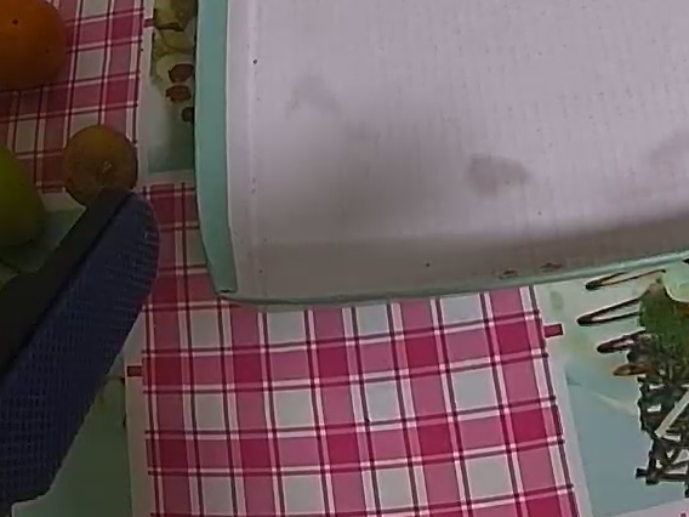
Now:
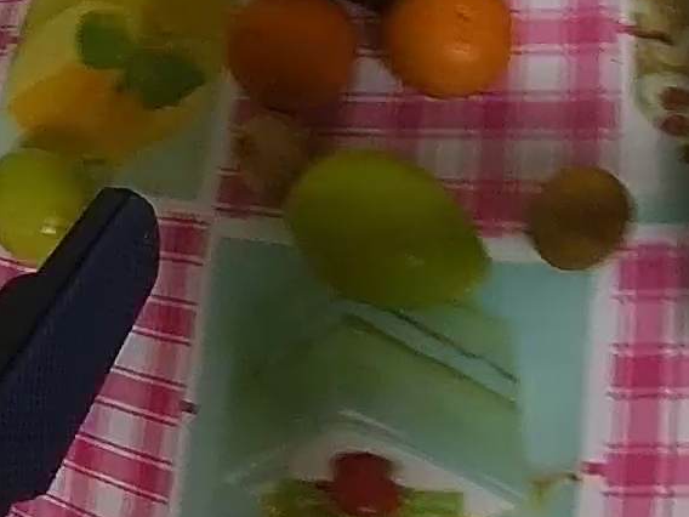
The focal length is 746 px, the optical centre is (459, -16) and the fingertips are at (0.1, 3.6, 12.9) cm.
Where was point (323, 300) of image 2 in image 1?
out of view
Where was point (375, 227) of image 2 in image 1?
out of view
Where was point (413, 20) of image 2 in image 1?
out of view
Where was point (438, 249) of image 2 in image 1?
[7, 205]
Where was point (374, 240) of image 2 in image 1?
out of view
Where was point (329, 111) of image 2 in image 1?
out of view
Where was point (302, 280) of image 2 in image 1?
out of view
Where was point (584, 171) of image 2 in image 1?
[102, 135]
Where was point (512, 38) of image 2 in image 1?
[69, 40]
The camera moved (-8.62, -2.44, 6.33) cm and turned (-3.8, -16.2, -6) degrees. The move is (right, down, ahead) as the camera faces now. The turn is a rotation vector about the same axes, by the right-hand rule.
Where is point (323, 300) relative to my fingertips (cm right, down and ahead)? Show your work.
Match in image 1: out of view, so can't triangulate
Depth ≈ 19.5 cm
Right of the camera ≈ -3.9 cm
Down from the camera ≈ 8.9 cm
Offset = (right, down, depth) − fingertips = (-3.9, 8.9, 19.5) − (0.1, 3.6, 12.9) = (-4.0, 5.3, 6.6) cm
Would the fingertips close on that exact spot? no
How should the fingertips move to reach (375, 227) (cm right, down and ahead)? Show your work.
Match in image 1: out of view, so can't triangulate
Depth ≈ 17.2 cm
Right of the camera ≈ -2.0 cm
Down from the camera ≈ 5.8 cm
Offset = (right, down, depth) − fingertips = (-2.0, 5.8, 17.2) − (0.1, 3.6, 12.9) = (-2.1, 2.2, 4.3) cm
Would the fingertips close on that exact spot? no
